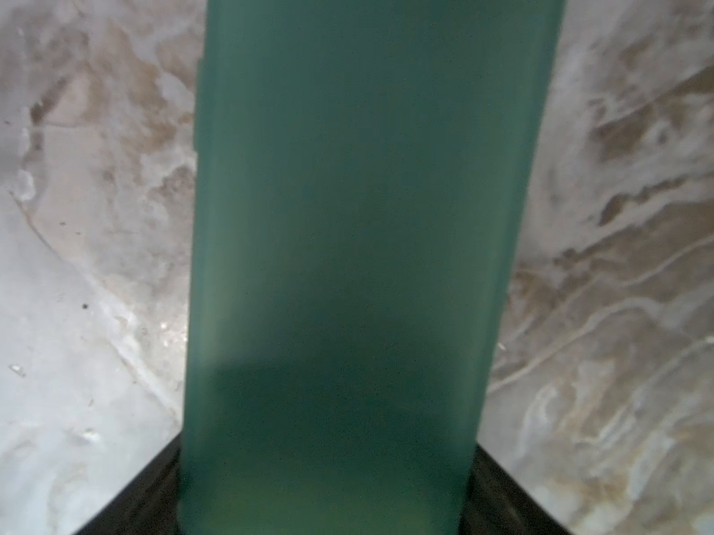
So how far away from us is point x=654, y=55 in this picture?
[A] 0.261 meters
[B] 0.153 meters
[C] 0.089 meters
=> [C] 0.089 meters
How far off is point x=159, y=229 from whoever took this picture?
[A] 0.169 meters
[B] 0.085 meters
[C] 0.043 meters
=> [B] 0.085 meters
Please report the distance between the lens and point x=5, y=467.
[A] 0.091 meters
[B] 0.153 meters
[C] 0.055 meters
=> [A] 0.091 meters
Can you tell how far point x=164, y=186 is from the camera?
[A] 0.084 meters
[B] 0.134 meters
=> [A] 0.084 meters
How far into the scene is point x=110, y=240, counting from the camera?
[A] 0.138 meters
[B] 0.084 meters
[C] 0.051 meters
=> [B] 0.084 meters
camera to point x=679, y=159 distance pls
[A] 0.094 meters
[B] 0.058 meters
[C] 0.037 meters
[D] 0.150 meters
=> [A] 0.094 meters
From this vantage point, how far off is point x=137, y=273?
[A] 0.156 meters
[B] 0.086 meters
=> [B] 0.086 meters
